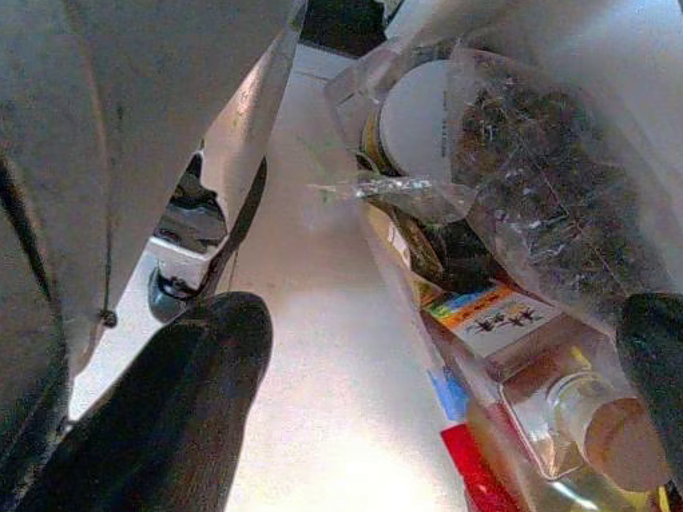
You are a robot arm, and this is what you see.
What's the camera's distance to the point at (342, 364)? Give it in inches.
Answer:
22.7
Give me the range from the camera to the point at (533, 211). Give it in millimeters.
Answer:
294
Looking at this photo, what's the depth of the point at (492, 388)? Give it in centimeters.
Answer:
27.9
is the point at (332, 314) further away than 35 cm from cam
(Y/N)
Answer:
Y.
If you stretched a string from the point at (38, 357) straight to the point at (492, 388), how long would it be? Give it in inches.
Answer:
9.8
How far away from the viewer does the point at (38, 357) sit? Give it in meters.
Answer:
0.068
